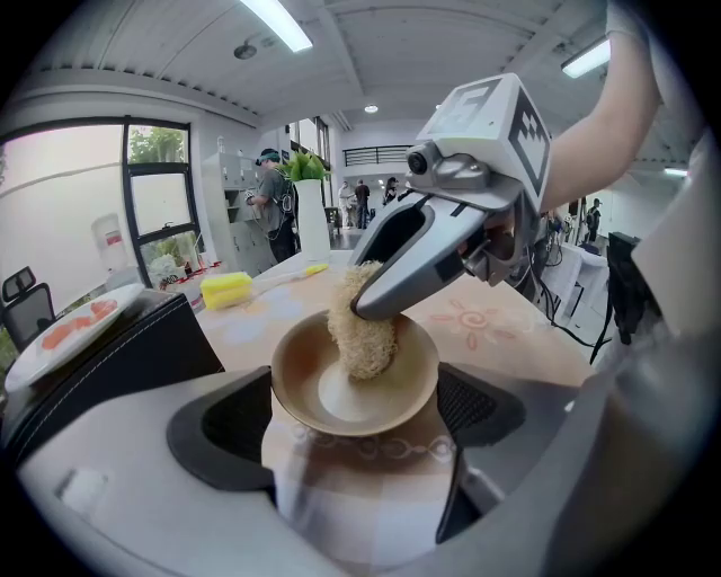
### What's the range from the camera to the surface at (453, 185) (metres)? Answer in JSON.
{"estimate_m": 0.09}

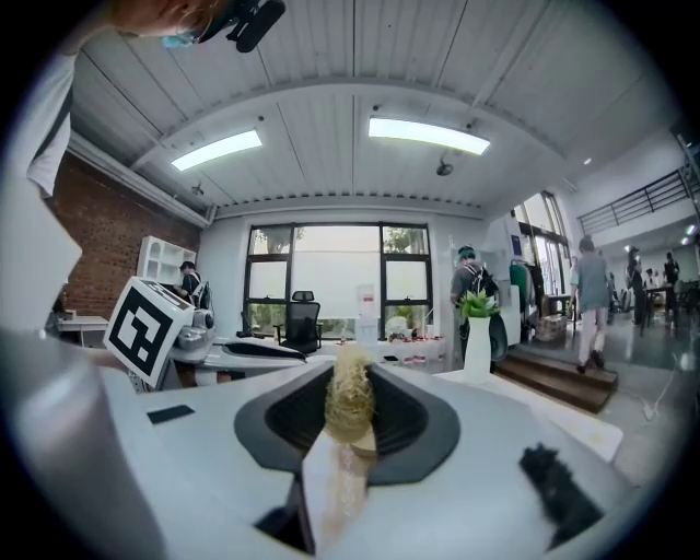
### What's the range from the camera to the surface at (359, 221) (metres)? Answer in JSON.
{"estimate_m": 3.06}

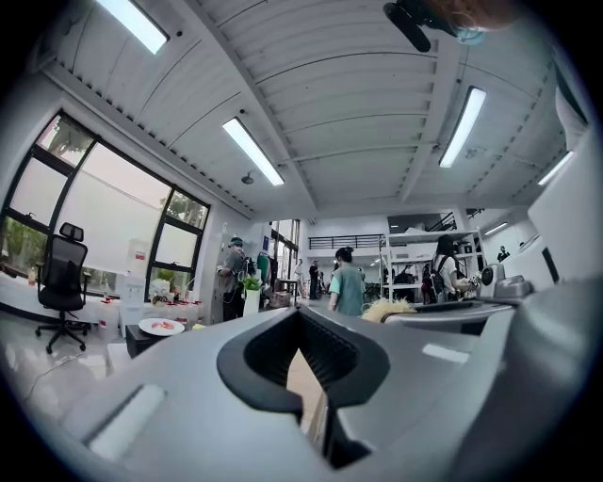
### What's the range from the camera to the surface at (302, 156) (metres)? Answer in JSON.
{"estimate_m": 1.89}

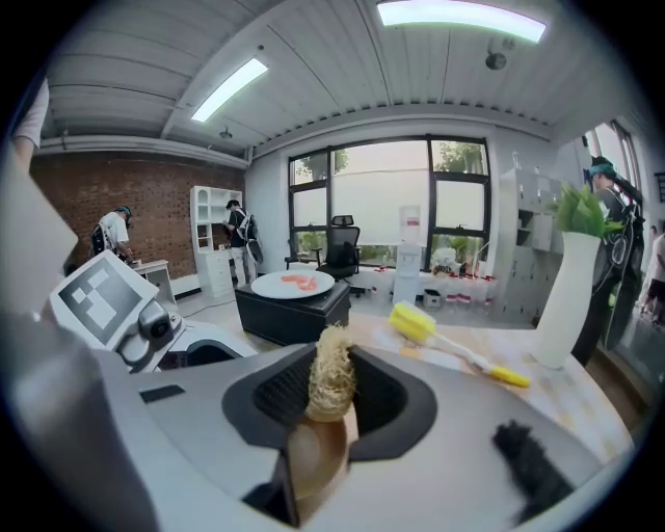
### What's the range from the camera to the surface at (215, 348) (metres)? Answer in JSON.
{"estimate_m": 0.13}

